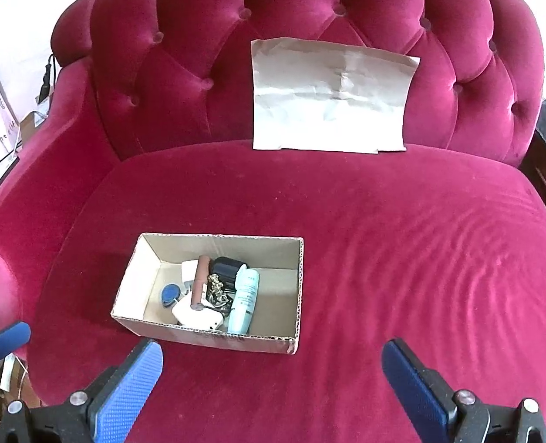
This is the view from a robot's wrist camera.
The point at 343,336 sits 28.9 cm from the camera.
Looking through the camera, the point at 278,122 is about 52.5 cm away.
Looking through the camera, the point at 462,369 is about 23.3 cm away.
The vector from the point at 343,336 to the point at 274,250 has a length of 13.5 cm.
